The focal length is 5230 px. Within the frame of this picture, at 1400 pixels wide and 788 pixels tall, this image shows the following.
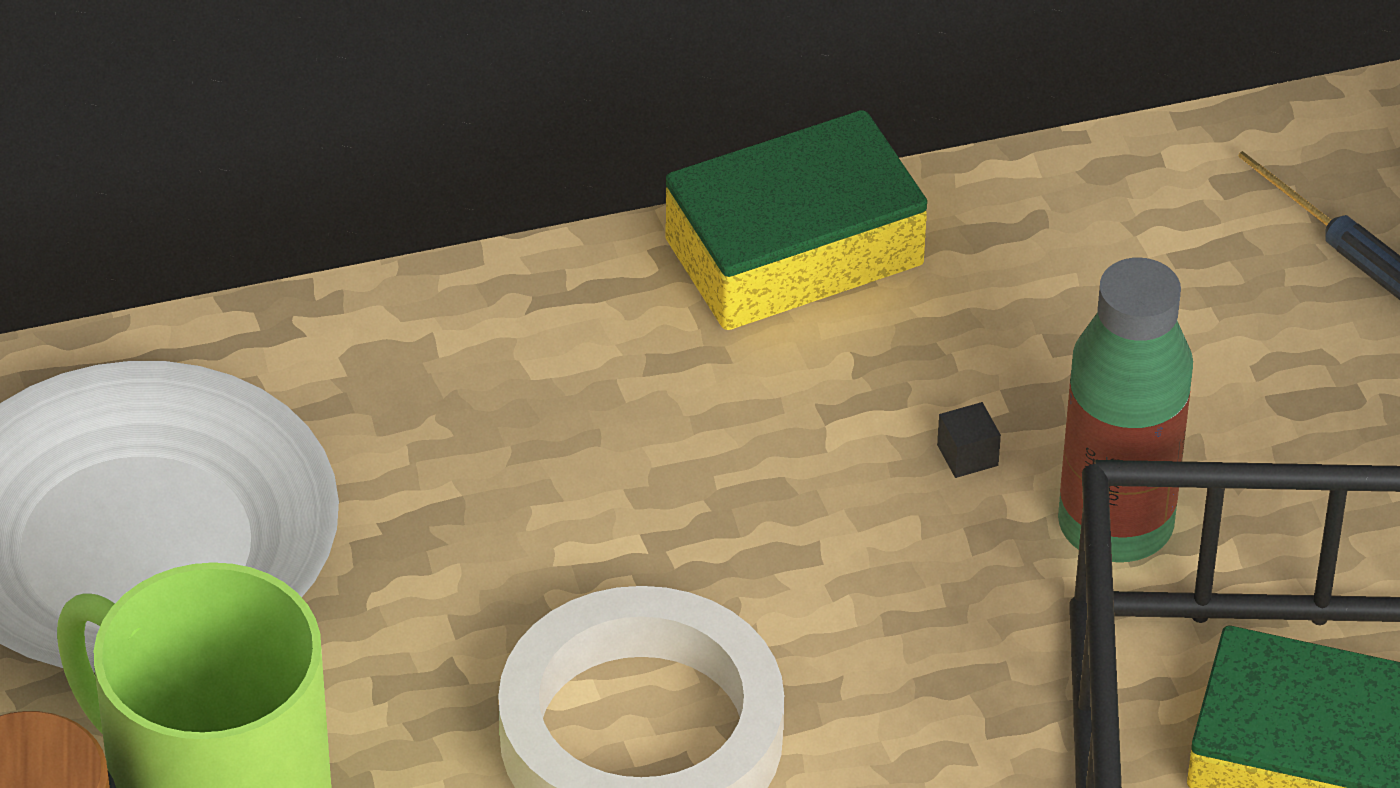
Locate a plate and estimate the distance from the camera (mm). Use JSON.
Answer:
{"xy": [149, 489], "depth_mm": 2030}

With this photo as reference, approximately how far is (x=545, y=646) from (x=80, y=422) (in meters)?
0.220

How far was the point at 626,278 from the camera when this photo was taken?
2113 mm

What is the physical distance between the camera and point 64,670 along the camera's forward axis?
1.910 m

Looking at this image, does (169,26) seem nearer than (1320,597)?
No

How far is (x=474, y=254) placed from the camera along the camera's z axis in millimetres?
2121

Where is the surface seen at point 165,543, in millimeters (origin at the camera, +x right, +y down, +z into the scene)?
(-205, 57, 2012)

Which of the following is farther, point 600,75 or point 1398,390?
point 600,75

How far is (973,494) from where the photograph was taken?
2037mm

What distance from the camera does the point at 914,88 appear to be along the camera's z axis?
7.662 ft

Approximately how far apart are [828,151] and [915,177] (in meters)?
0.058

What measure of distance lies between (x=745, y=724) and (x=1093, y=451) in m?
0.171

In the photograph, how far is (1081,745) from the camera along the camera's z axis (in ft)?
6.371

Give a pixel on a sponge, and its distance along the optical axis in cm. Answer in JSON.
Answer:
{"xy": [795, 219], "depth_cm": 208.3}

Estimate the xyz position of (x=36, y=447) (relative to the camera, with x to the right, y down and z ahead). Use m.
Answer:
(-0.258, 0.021, 2.034)

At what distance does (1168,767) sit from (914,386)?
21.0 cm

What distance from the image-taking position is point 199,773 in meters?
1.823

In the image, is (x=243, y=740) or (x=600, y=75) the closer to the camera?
(x=243, y=740)

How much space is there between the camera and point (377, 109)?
2252mm
